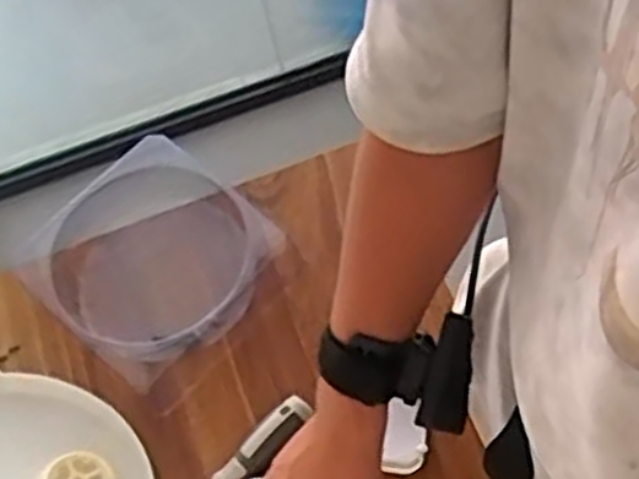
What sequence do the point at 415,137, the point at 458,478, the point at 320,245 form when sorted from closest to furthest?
1. the point at 415,137
2. the point at 458,478
3. the point at 320,245

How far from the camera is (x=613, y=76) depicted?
286 millimetres

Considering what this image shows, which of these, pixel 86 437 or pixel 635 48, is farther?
pixel 86 437

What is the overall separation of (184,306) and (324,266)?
0.375ft

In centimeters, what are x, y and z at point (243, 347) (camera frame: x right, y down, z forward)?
(-5.8, 8.5, 70.2)

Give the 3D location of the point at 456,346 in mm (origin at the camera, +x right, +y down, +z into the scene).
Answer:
(80, 62, 508)

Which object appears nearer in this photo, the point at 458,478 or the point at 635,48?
the point at 635,48

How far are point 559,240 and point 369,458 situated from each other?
19.1 cm

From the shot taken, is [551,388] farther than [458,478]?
No

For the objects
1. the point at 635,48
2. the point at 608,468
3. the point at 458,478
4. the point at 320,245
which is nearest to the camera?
the point at 635,48

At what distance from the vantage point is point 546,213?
1.369 ft

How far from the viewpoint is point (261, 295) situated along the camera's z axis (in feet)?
2.334

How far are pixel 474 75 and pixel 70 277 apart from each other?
464 mm

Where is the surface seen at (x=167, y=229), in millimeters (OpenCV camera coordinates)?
(-126, -8, 763)

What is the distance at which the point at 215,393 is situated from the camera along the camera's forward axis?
68.9 centimetres

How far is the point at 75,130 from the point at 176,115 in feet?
0.578

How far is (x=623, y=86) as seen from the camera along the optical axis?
281mm

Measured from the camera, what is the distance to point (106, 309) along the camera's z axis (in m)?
0.723

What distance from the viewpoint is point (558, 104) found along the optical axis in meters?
0.367

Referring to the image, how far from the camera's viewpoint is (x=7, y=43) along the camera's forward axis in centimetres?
153.3

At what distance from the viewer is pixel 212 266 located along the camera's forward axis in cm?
73.2

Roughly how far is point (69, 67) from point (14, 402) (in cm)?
100.9

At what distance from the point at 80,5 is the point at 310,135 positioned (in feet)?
1.470
